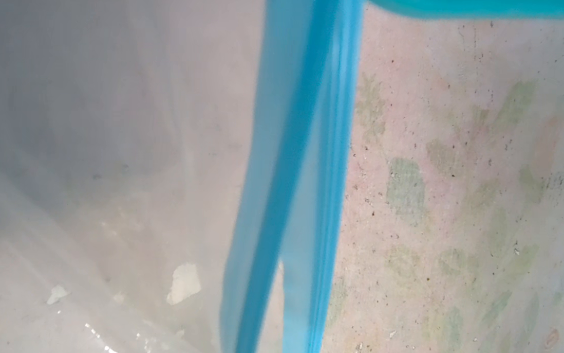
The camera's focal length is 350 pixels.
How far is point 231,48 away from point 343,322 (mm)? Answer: 165 mm.
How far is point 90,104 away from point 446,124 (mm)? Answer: 210 mm.
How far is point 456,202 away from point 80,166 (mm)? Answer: 243 mm.
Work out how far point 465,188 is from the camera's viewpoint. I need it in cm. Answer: 26.4 cm.
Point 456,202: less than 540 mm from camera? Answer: Yes.
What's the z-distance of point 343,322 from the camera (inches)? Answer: 8.6 in.
